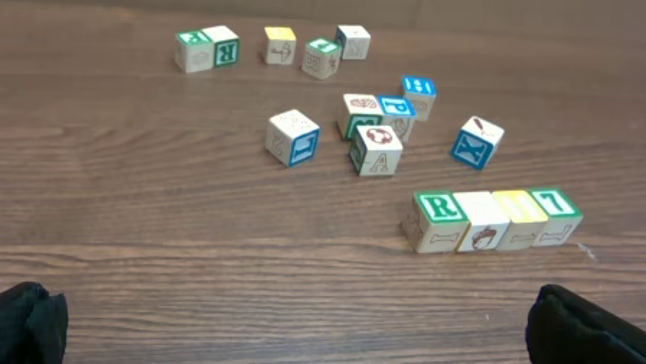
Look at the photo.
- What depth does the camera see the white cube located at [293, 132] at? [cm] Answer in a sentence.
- The range from the camera to the white cube located at [293, 132] is 36.4 cm.
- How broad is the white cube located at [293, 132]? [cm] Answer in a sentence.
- The breadth of the white cube located at [293, 132] is about 4.9 cm.
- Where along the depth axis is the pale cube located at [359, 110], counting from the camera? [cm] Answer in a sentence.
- By my estimate, the pale cube located at [359, 110] is 40.0 cm from the camera.
